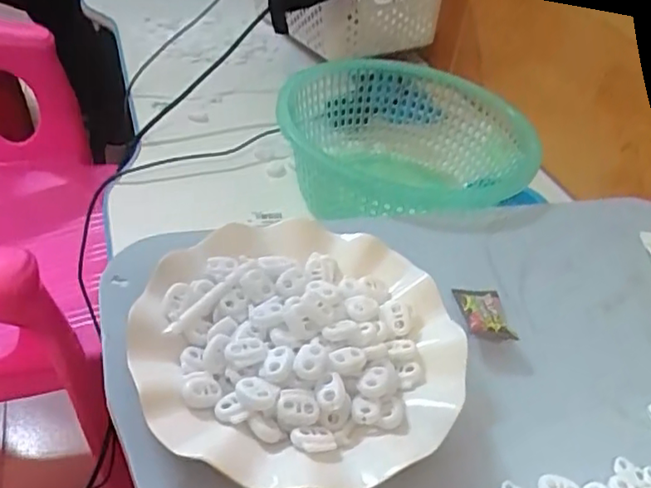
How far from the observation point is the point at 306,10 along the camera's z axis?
30.70 inches

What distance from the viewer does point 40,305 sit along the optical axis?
576 millimetres

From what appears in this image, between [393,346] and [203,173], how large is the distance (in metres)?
0.359

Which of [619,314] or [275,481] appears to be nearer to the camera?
[275,481]

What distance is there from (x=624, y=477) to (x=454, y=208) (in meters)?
0.234

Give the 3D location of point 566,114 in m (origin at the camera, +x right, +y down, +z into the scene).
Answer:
(0.341, -0.184, 0.869)

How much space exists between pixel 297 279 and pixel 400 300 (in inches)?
2.55

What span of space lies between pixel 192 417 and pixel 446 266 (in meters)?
0.215

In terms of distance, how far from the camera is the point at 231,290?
1.188 feet

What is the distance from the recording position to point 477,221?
0.489 meters

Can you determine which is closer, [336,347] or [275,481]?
[275,481]

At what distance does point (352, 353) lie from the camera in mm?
333

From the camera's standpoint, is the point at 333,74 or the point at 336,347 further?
the point at 333,74

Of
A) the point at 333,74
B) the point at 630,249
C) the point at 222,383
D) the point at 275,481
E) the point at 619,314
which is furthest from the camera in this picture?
the point at 333,74

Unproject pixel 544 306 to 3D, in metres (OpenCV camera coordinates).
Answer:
(0.154, 0.044, 0.432)

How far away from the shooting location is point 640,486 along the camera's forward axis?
1.067 ft

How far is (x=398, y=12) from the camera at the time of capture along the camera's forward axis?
2.662ft

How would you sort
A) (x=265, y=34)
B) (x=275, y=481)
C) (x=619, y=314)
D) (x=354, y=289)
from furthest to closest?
(x=265, y=34)
(x=619, y=314)
(x=354, y=289)
(x=275, y=481)

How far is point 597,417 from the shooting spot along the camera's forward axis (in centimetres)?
36.8

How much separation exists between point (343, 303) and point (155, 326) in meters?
0.106

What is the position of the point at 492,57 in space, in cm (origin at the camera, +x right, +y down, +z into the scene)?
(20.5, -22.9, 75.4)

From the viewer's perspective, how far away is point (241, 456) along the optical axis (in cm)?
28.6

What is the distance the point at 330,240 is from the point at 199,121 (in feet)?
1.246
